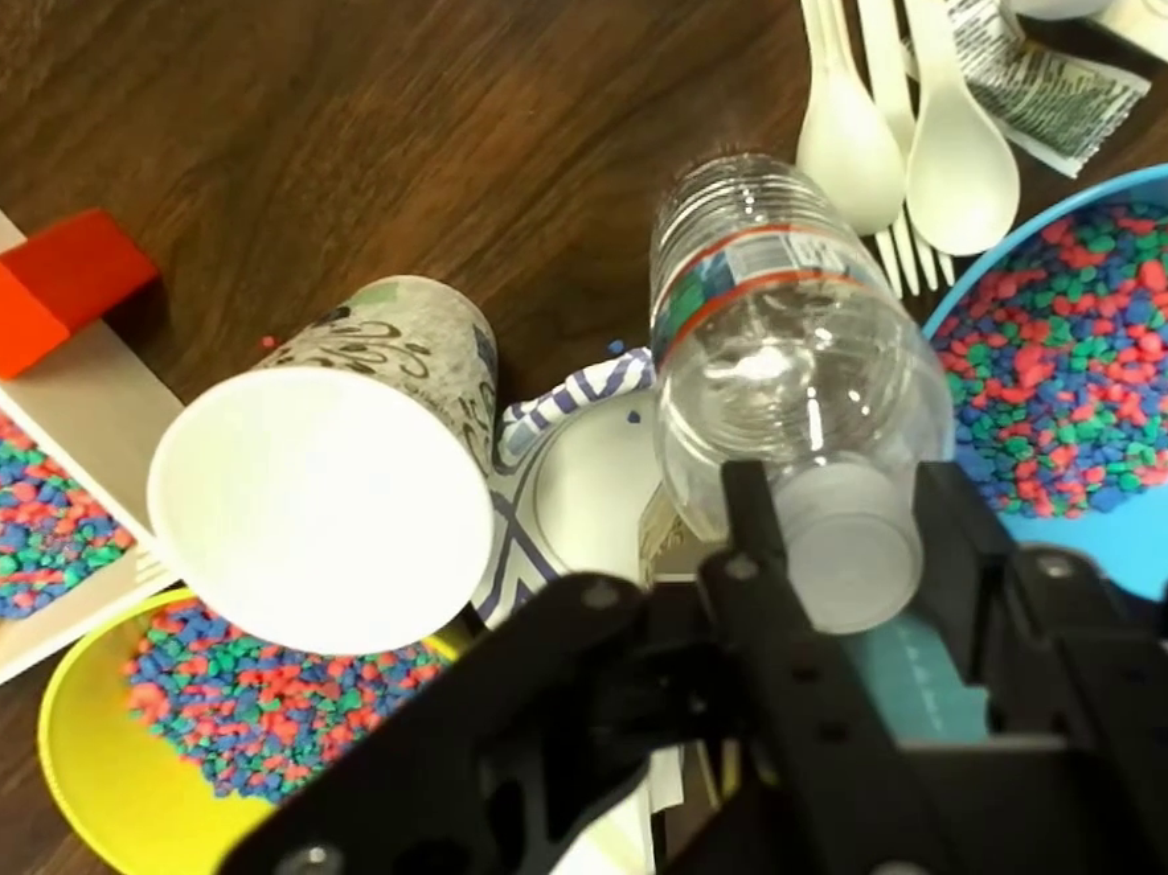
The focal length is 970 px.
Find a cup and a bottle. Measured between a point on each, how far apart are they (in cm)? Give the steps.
Cup: at (322, 516), depth ≈ 25.6 cm
Bottle: at (803, 383), depth ≈ 18.6 cm
Offset across the image ≈ 12.2 cm
Depth offset = 25.6 − 18.6 = 7.0 cm
Total distance = √(offset across the image² + depth offset²) = √(12.2² + 7.0²) = 14.1 cm
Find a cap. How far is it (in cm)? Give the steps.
Location: (844, 509)
Edge pixels: (829, 465), (873, 627)
Size in pixels = √((873 − 829)² + (627 − 465)²) = 168 px
Real size ≈ 2.9 cm
Depth = focal length × real size ÷ size in pixels = 970 × 2.9 ÷ 168 = 16.7 cm
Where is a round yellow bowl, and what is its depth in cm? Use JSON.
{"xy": [139, 804], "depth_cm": 39.0}
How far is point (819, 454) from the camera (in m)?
0.178
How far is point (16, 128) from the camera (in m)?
0.323
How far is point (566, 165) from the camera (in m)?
0.334
